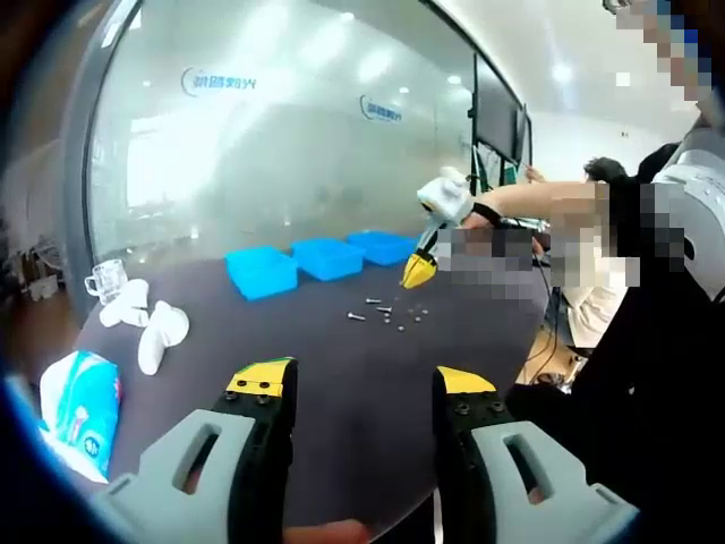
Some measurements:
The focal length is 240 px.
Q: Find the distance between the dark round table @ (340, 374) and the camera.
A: around 24 centimetres
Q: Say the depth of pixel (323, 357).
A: around 27 centimetres
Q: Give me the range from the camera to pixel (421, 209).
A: around 120 centimetres
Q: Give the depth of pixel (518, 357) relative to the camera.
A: around 26 centimetres
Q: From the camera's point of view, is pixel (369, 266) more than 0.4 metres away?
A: yep
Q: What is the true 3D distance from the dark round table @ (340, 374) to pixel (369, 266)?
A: around 37 centimetres
